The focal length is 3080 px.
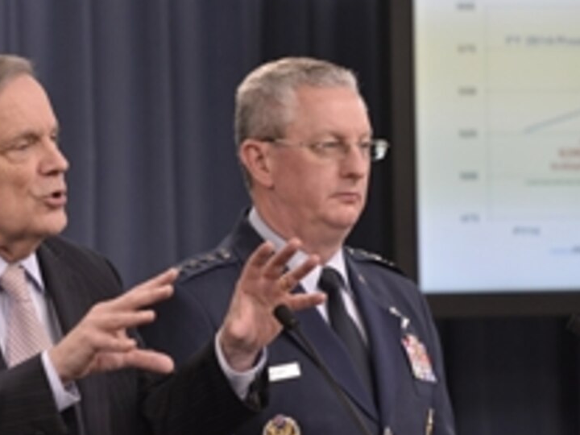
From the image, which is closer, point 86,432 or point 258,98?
point 86,432

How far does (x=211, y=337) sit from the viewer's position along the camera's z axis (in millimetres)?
5852

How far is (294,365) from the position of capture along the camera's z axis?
588cm

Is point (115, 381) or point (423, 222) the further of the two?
point (423, 222)

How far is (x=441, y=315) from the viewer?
27.1 feet

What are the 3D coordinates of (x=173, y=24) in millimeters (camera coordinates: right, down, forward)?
(-324, -537, 8576)

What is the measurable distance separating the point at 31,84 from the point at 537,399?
425 centimetres

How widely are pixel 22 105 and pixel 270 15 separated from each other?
3.71m

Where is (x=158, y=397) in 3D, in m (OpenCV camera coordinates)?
(-0.23, 0.31, 5.27)

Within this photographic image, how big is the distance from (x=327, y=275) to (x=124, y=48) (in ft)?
7.96

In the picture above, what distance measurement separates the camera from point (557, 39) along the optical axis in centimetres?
852

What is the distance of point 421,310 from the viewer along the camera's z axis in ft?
21.4

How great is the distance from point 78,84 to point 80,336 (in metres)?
4.00

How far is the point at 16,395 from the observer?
177 inches

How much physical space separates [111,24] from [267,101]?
7.21 feet

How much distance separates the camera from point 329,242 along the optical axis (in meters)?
6.17

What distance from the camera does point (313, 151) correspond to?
20.3ft

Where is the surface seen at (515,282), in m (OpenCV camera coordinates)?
(0.61, 0.18, 8.43)

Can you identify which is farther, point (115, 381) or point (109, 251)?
point (109, 251)

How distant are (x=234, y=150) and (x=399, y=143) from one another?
0.63 m

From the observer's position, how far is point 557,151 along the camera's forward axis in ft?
27.8

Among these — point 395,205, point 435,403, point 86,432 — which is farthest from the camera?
point 395,205

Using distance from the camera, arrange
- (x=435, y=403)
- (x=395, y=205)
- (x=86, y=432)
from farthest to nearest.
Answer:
(x=395, y=205), (x=435, y=403), (x=86, y=432)
